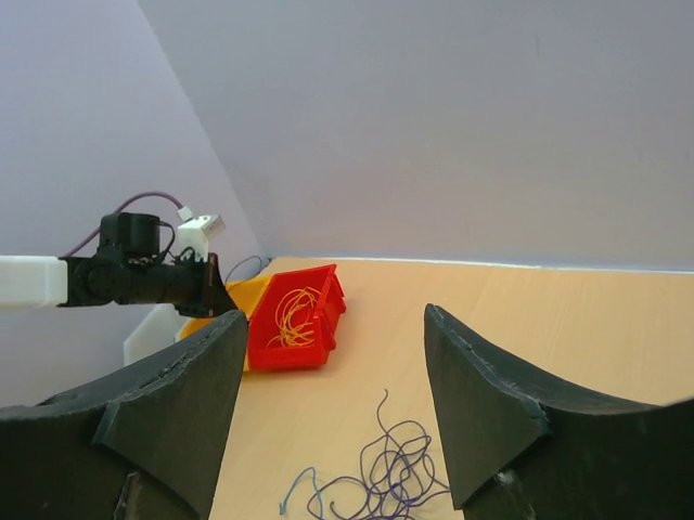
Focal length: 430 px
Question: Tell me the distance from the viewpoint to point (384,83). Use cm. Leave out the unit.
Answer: 63.9

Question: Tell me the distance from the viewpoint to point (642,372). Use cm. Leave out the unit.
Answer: 46.5

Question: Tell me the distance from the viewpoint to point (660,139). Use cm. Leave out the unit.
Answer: 50.0

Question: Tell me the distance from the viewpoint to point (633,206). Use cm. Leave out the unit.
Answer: 55.8

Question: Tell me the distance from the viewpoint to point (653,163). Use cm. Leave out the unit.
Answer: 51.8

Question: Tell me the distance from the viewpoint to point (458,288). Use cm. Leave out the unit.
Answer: 69.3

